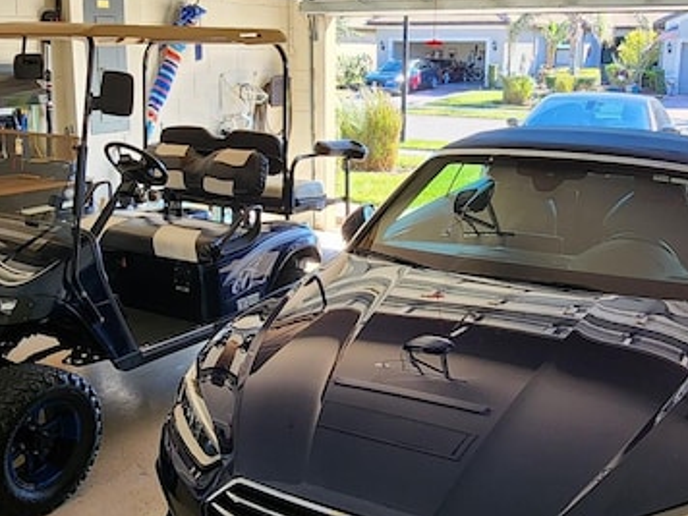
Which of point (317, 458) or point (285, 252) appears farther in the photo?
point (285, 252)

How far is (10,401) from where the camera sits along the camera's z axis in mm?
2959

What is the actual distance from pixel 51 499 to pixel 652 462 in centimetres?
237

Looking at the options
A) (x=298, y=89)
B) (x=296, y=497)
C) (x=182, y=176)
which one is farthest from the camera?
(x=298, y=89)

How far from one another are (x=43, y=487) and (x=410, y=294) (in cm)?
170

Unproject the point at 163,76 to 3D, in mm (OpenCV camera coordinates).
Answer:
(-1581, -1595, 6648)

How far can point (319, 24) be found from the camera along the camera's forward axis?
816 centimetres

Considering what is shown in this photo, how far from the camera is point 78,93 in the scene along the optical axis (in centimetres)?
596

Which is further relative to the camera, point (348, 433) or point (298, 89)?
point (298, 89)

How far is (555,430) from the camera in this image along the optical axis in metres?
1.99

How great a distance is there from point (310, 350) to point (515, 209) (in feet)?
4.17

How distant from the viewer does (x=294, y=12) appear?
8.16 meters

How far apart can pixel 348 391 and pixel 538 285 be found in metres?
1.01

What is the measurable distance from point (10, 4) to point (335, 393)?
15.4 ft

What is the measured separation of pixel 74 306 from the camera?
331 centimetres

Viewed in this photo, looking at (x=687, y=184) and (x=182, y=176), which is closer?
(x=687, y=184)

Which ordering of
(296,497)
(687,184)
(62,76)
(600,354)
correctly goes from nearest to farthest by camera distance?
1. (296,497)
2. (600,354)
3. (687,184)
4. (62,76)

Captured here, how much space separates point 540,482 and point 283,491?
24.8 inches

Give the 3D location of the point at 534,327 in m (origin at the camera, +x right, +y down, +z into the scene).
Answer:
(0.62, 0.22, 2.48)

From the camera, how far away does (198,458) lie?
7.20 feet

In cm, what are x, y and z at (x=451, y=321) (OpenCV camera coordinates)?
(36, 21, 258)

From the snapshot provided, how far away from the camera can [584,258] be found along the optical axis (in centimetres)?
298

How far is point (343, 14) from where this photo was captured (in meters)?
7.80
